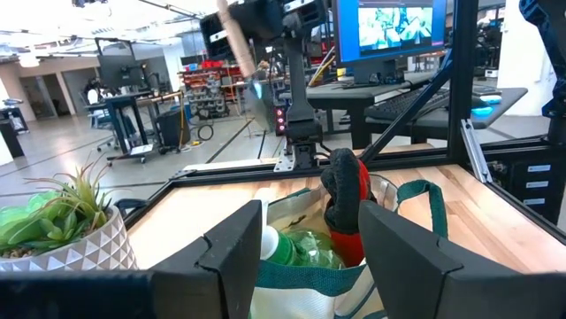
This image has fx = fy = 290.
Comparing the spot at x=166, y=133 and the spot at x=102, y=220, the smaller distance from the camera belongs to the spot at x=102, y=220.
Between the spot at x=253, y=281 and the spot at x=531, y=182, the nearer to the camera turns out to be the spot at x=253, y=281.
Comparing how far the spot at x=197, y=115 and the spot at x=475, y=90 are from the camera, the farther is the spot at x=197, y=115.
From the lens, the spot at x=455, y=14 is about 58.7 cm away.
